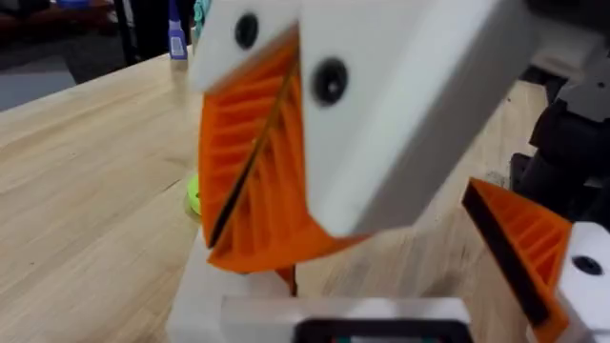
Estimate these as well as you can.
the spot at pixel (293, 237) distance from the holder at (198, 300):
4.0cm.
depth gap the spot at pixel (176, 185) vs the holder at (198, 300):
31.1cm.
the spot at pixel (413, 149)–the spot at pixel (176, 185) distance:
39.4cm.
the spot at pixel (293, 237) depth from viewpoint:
10.4cm.
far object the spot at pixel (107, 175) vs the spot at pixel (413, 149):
The spot at pixel (107, 175).
